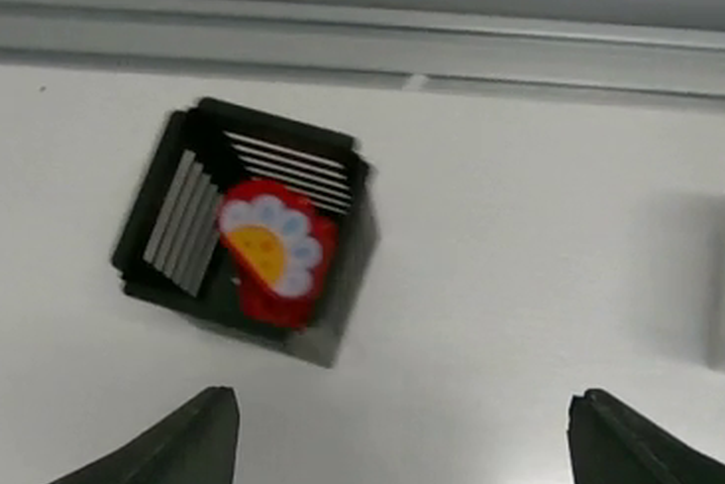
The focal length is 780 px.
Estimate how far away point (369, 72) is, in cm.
45.0
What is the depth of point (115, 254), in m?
0.295
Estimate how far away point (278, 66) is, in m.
0.450
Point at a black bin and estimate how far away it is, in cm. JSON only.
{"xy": [214, 145], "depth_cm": 33.6}
